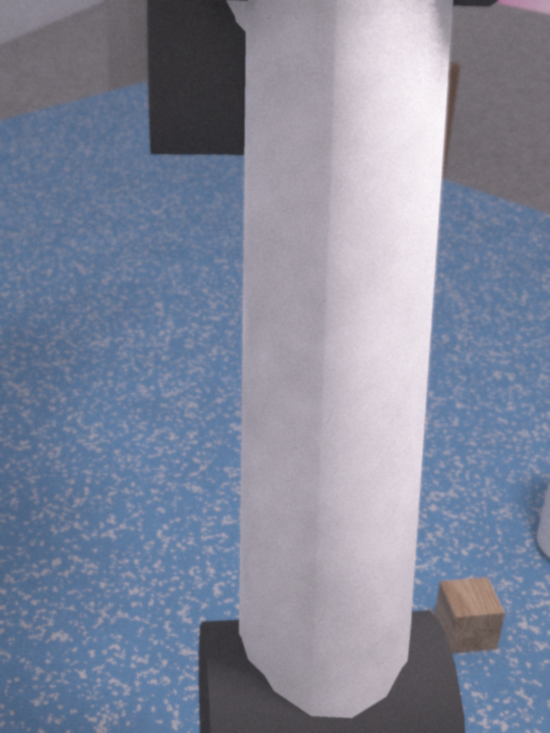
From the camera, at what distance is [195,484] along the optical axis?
877 mm

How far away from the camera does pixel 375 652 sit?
1.501ft

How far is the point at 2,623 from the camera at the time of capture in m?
0.735

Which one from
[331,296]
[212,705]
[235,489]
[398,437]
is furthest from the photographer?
[235,489]

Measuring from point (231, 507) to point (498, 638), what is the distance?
9.31 inches

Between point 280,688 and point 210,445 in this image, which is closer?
point 280,688

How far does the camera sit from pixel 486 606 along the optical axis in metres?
0.723

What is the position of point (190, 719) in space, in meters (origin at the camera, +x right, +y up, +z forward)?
(-0.053, -0.223, 0.674)

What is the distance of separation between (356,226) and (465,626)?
40.8 cm

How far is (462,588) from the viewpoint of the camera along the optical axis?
737 millimetres

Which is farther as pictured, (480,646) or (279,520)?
(480,646)

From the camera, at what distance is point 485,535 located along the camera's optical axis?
0.841 metres

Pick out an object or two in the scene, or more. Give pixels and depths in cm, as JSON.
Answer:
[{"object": "cube", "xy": [470, 614], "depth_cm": 71.6}]

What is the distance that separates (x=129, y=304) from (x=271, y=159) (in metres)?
0.748

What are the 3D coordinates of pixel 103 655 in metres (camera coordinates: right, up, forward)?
(-0.115, -0.194, 0.715)

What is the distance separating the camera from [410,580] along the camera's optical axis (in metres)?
0.465

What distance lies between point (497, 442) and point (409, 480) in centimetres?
52.7

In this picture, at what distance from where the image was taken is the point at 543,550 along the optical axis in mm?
817
